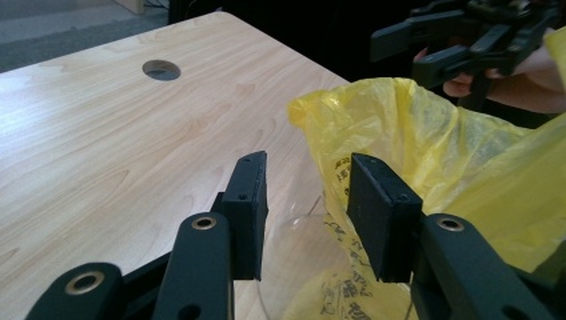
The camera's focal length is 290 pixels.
Question: Can you tell if the surface at column 410, row 246 is closer to the camera than the surface at column 218, row 38?
A) No
B) Yes
Answer: B

Question: Range to the surface at column 39, row 236?
A) 11.6 centimetres
B) 21.7 centimetres
Answer: B

Question: I need to know: is the surface at column 268, row 122 over 90 centimetres from the camera?
A) Yes
B) No
Answer: B

Question: how far away is the surface at column 437, row 51 from the camera in this shot
A) 61.4 centimetres
B) 135.1 centimetres
C) 27.9 centimetres
Answer: C

